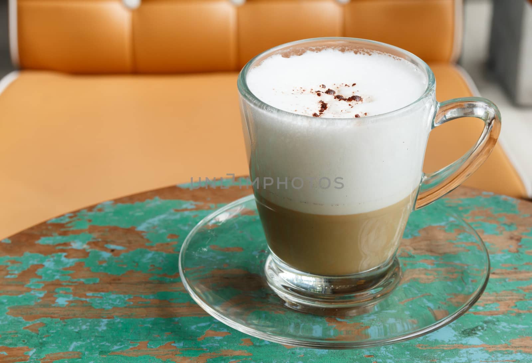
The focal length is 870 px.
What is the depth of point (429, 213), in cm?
45.4
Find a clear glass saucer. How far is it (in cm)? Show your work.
Position in the image: (383, 321)
Endpoints: (181, 278), (485, 284)
Apparent size = sqrt((485 - 181)**2 + (284 - 278)**2) = 304 px
Actual size ~ 13.9 cm
Depth = focal length * actual size / apparent size = 870 * 13.9 / 304 = 39.8 cm
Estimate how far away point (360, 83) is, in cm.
38.5
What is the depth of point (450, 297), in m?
0.39
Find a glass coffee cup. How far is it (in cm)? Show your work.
Position in the image: (346, 182)
Endpoints: (278, 293), (425, 63)
Apparent size = sqrt((425 - 278)**2 + (293 - 63)**2) = 273 px
Actual size ~ 11.9 cm
Depth = focal length * actual size / apparent size = 870 * 11.9 / 273 = 37.9 cm
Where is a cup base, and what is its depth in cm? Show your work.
Position in the image: (331, 287)
Endpoints: (270, 286), (393, 288)
Apparent size = sqrt((393 - 270)**2 + (288 - 286)**2) = 123 px
Actual size ~ 5.6 cm
Depth = focal length * actual size / apparent size = 870 * 5.6 / 123 = 39.6 cm
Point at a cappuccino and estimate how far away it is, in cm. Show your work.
Position in the image: (337, 149)
Endpoints: (332, 275), (340, 50)
Apparent size = sqrt((340 - 332)**2 + (275 - 50)**2) = 225 px
Actual size ~ 9.7 cm
Depth = focal length * actual size / apparent size = 870 * 9.7 / 225 = 37.5 cm
